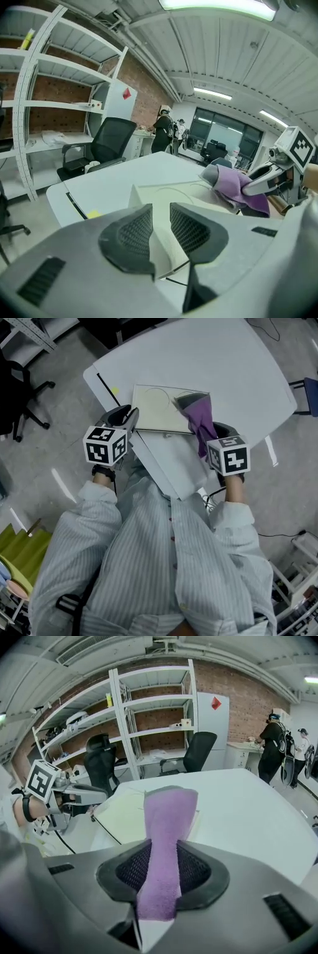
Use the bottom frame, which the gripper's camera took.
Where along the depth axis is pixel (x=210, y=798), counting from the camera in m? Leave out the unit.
0.333
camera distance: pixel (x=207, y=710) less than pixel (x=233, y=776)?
no
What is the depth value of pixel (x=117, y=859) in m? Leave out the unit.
0.062
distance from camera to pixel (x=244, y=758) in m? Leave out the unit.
1.381
